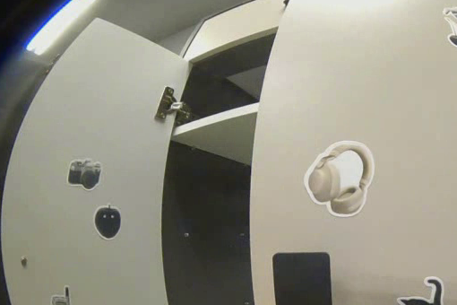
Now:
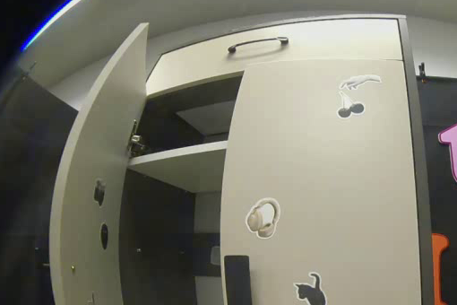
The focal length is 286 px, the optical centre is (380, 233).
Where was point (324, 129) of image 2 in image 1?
[433, 59]
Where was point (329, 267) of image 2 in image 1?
[450, 262]
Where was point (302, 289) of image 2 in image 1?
[407, 294]
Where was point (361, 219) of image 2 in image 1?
out of view
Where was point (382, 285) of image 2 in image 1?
out of view
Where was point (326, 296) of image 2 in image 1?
out of view
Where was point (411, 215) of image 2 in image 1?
out of view
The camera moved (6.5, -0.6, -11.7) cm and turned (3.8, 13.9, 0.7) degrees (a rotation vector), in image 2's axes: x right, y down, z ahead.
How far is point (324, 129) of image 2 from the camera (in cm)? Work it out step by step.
Same point in image 1: (433, 59)
Lens distortion: too large to triangulate
Depth ≈ 36.6 cm
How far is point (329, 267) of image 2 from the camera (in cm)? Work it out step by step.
Same point in image 1: (450, 262)
Lens distortion: too large to triangulate
Depth ≈ 35.1 cm
